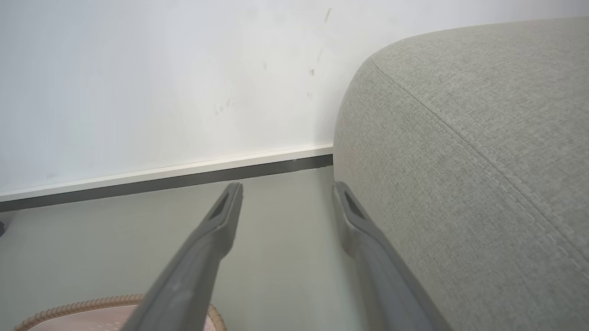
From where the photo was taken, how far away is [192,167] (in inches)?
21.32

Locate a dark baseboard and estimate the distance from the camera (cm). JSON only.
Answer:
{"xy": [162, 183], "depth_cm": 58.0}

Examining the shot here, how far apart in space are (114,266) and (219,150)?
33.1 centimetres

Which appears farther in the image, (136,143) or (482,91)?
(136,143)

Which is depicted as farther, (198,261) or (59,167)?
(59,167)

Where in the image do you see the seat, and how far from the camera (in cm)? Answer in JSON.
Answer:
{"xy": [460, 138], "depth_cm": 15.2}

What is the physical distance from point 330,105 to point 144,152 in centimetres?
43.7

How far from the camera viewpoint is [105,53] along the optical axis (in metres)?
0.368

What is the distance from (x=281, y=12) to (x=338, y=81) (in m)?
0.156

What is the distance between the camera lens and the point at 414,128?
18.6 cm

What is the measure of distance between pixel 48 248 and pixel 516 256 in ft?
2.647

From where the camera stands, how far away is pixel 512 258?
0.110 meters

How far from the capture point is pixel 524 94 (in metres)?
0.142

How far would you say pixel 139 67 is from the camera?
389 millimetres

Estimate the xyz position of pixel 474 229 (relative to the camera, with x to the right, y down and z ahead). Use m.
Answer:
(0.107, 0.028, 0.130)

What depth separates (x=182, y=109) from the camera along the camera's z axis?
1.477 ft

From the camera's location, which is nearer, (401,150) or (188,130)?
(401,150)

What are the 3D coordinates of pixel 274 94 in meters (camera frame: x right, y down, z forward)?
(-0.042, -0.177, 0.447)

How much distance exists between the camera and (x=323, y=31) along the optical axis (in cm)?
37.8
